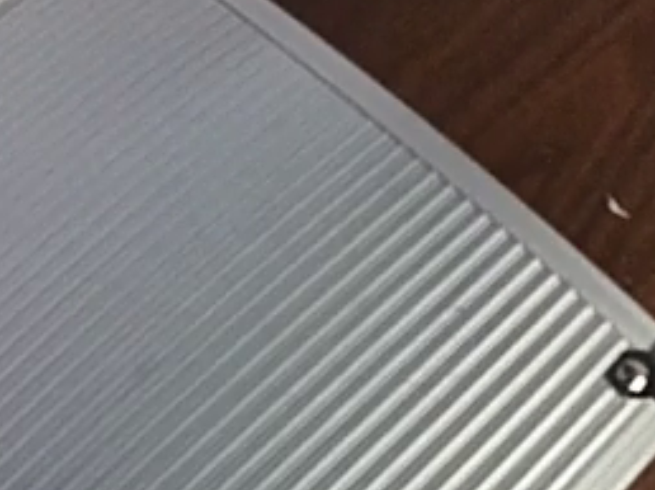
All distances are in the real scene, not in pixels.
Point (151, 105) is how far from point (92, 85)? Approx. 1.7 cm.
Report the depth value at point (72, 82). Approx. 20.1 cm.
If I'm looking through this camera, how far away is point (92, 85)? Approx. 20.0 cm.
